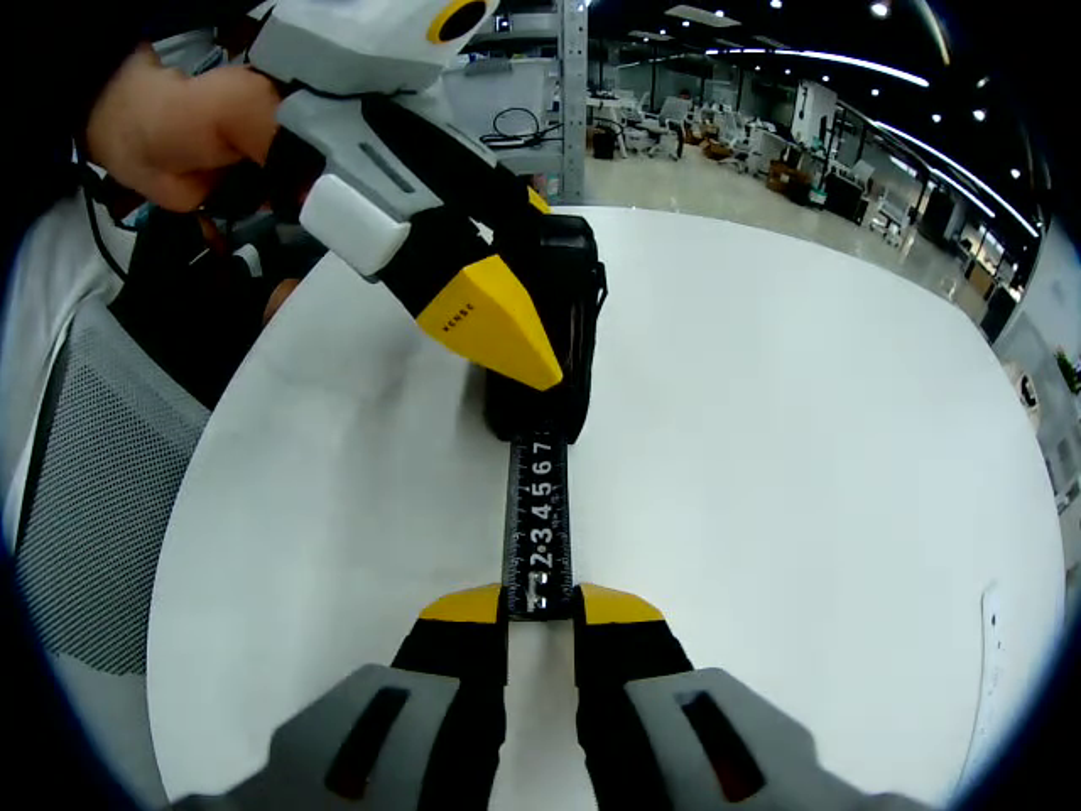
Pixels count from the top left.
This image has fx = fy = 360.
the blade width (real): 1 inch.
